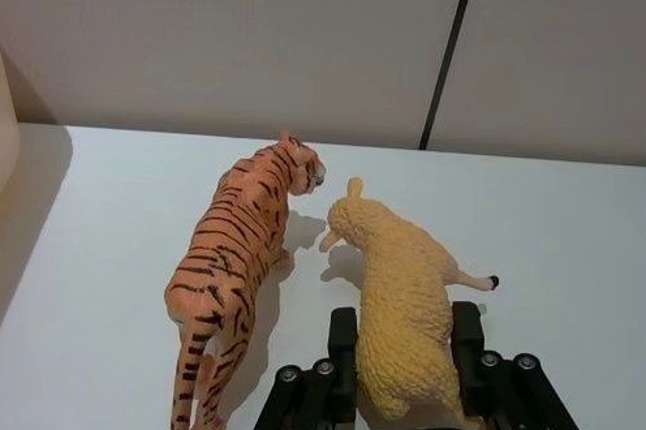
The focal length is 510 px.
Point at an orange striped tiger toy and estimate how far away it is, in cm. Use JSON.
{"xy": [229, 274], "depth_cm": 13.9}
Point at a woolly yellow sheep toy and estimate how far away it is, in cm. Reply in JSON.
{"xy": [393, 279], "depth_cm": 17.1}
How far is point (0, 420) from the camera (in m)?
0.151
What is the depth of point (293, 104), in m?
0.277
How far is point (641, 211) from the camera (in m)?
0.301
